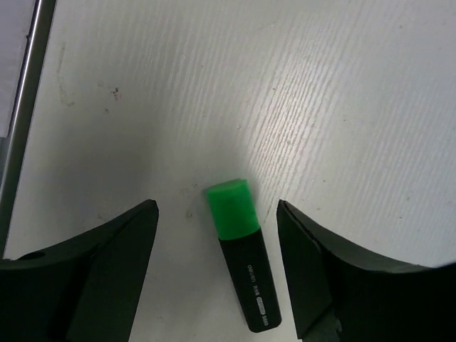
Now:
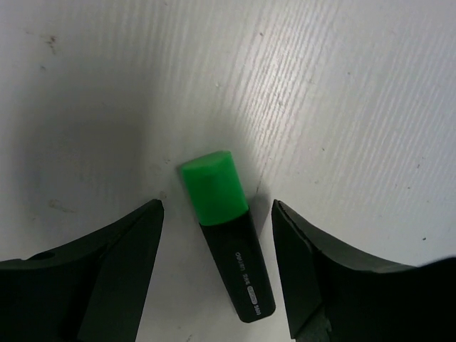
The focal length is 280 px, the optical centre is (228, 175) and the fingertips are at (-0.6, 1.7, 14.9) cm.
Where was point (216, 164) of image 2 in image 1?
[235, 189]
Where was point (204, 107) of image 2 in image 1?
[226, 144]
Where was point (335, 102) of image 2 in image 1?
[333, 143]
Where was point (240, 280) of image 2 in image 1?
[251, 291]
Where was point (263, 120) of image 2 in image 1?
[274, 155]
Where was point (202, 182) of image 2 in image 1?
[222, 203]
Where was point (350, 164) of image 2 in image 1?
[348, 194]
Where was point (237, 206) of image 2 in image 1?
[250, 224]
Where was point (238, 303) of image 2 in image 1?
[248, 313]
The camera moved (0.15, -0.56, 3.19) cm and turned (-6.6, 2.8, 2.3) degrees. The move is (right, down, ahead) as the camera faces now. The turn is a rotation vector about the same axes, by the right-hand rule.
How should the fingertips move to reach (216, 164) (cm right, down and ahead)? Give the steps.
In image 1: (235, 189)
Lens distortion: small
Corrected for the turn = (235, 189) rotated by (6.6, -2.8, -2.3) degrees = (221, 157)
Shift in y = 157 - 164 = -7 px, too small to triangulate
Depth by eye ≈ 13.2 cm
Right of the camera = (x - centre x) × depth / focal length = (216 - 228) × 13.2 / 280 = -0.6 cm
Down from the camera = (y - centre y) × depth / focal length = (164 - 175) × 13.2 / 280 = -0.5 cm
From the fingertips = (right, down, depth) - fingertips = (-0.6, -0.5, 13.2) - (-0.6, 1.7, 14.9) = (0.0, -2.2, -1.7) cm
Between the fingers? no
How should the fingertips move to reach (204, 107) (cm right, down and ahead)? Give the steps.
In image 1: (226, 144)
Lens distortion: small
Corrected for the turn = (226, 144) rotated by (6.6, -2.8, -2.3) degrees = (210, 111)
Shift in x = 210 - 204 = 6 px, too small to triangulate
Depth by eye ≈ 13.8 cm
Right of the camera = (x - centre x) × depth / focal length = (204 - 228) × 13.8 / 280 = -1.2 cm
Down from the camera = (y - centre y) × depth / focal length = (107 - 175) × 13.8 / 280 = -3.4 cm
From the fingertips = (right, down, depth) - fingertips = (-1.2, -3.4, 13.8) - (-0.6, 1.7, 14.9) = (-0.6, -5.1, -1.1) cm
Between the fingers? no
